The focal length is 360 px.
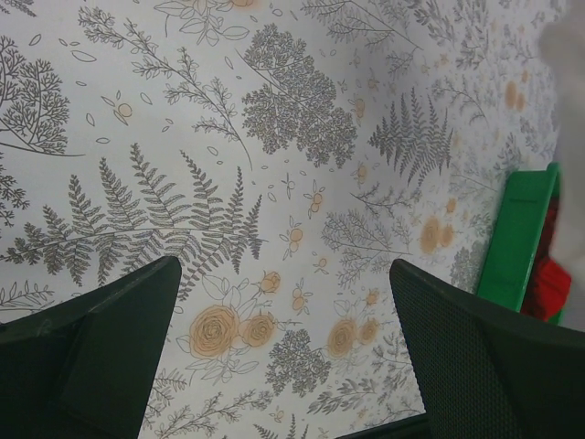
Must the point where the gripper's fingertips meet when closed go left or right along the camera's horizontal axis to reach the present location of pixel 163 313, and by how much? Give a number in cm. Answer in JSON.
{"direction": "left", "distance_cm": 4.4}

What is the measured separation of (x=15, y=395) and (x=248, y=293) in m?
0.21

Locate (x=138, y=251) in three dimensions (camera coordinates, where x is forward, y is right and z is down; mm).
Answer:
(218, -90, 17)

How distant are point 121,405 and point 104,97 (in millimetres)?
162

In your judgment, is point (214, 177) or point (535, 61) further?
point (535, 61)

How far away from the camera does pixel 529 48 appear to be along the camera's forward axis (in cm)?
53.2

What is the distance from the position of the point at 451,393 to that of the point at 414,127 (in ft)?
1.09

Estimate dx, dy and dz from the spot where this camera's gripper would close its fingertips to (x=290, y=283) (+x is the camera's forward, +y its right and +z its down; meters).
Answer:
(0.151, 0.005, 0.033)

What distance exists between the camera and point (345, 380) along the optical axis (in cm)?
36.7

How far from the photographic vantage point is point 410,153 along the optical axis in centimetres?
38.0

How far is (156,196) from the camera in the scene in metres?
0.22

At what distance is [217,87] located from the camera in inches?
9.23

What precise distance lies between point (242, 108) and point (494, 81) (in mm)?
402

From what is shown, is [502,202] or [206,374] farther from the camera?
[502,202]

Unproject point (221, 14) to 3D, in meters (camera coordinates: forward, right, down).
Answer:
(0.229, -0.041, -0.134)

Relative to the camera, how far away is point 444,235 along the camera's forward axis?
1.480 feet

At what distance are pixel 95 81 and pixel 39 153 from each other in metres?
0.05

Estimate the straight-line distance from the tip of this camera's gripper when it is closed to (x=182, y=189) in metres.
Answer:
0.11

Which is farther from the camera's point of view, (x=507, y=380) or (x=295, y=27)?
(x=295, y=27)

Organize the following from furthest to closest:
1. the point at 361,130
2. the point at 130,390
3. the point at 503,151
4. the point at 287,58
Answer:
the point at 503,151, the point at 361,130, the point at 287,58, the point at 130,390

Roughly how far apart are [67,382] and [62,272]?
14.2 cm

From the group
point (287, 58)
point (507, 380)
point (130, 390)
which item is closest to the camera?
point (507, 380)

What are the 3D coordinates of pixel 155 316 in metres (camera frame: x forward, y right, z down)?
(0.125, -0.045, 0.033)

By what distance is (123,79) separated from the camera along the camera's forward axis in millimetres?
199

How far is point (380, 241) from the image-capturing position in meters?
0.37

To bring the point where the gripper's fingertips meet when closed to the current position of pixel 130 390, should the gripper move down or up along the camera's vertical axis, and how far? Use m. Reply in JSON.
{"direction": "down", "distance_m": 0.032}

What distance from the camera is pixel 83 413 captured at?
8.1 cm
